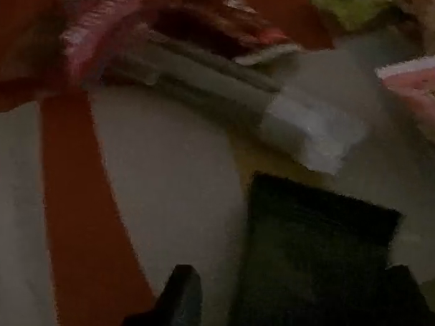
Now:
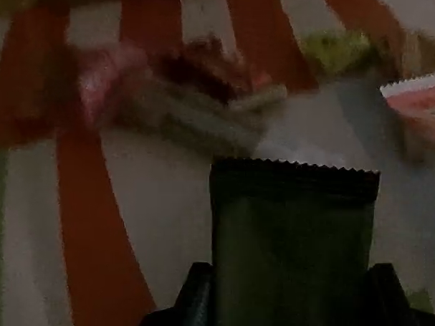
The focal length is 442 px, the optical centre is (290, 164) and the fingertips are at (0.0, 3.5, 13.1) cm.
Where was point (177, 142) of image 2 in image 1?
[176, 101]
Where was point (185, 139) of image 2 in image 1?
[186, 98]
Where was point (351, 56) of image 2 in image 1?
[370, 10]
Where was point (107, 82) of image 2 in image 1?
[98, 39]
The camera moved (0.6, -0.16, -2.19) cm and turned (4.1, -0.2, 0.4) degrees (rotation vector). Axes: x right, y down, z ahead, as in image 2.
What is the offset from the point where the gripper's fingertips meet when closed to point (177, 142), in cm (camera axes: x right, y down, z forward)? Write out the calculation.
Match in image 1: (176, 101)
Lens distortion: small
With the camera's turn undone = (176, 101) rotated by (-4.1, 0.2, -0.4) degrees = (178, 134)
Shift in y = 134 − 142 = -8 px, too small to triangulate
Estimated depth ≈ 19.4 cm
Right of the camera = (x − centre x) × depth ÷ focal length = (177 − 290) × 19.4 ÷ 442 = -5.0 cm
Down from the camera = (y − centre y) × depth ÷ focal length = (142 − 164) × 19.4 ÷ 442 = -1.0 cm
From the fingertips = (right, down, depth) − fingertips = (-5.0, -1.0, 19.4) − (0.0, 3.5, 13.1) = (-5.0, -4.5, 6.3) cm
Is that point where the fingertips would close? no
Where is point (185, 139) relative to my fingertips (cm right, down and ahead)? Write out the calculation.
Match in image 1: (186, 98)
Lens distortion: small
With the camera's turn undone = (186, 98) rotated by (-4.1, 0.2, -0.4) degrees = (188, 131)
Shift in y = 131 − 139 = -8 px, too small to triangulate
Estimated depth ≈ 19.2 cm
Right of the camera = (x − centre x) × depth ÷ focal length = (185 − 290) × 19.2 ÷ 442 = -4.6 cm
Down from the camera = (y − centre y) × depth ÷ focal length = (139 − 164) × 19.2 ÷ 442 = -1.1 cm
From the fingertips = (right, down, depth) − fingertips = (-4.6, -1.1, 19.2) − (0.0, 3.5, 13.1) = (-4.6, -4.6, 6.1) cm
Is that point where the fingertips would close? no
